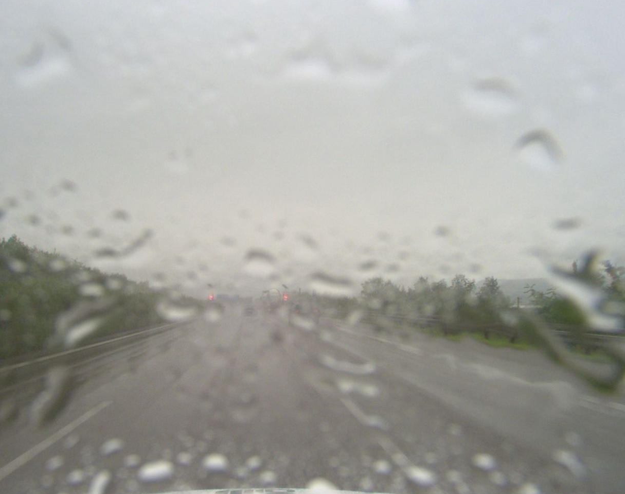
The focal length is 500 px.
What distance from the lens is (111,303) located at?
950 inches

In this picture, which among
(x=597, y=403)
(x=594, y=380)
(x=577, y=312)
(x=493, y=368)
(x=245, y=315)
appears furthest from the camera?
(x=245, y=315)

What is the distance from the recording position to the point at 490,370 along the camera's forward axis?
37.7 ft

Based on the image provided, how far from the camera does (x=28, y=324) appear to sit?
14045mm

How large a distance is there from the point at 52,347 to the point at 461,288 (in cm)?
2701

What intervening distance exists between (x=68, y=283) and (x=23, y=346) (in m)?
5.40

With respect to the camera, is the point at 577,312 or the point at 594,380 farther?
the point at 577,312

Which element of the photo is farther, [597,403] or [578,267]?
[578,267]

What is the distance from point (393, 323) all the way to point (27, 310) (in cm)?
2345

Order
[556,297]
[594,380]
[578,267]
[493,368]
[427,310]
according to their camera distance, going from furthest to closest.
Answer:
[427,310]
[578,267]
[556,297]
[493,368]
[594,380]

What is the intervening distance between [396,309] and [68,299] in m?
32.4

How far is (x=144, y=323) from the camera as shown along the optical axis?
30092 millimetres

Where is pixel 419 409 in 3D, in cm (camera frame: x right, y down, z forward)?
(142, 226, 696)

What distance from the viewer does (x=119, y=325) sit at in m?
24.1

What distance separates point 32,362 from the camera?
11.9 metres

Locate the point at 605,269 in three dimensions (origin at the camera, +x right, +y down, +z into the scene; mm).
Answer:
(13960, 1318, 26600)

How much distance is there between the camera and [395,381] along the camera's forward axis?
951 centimetres

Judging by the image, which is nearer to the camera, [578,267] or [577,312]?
[577,312]

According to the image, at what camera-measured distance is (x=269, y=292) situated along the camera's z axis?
247 feet

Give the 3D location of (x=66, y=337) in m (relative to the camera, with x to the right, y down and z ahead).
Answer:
(-8.95, 3.24, 16.64)

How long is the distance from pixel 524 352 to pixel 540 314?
697 cm

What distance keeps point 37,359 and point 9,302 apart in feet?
6.78

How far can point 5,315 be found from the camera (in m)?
13.1
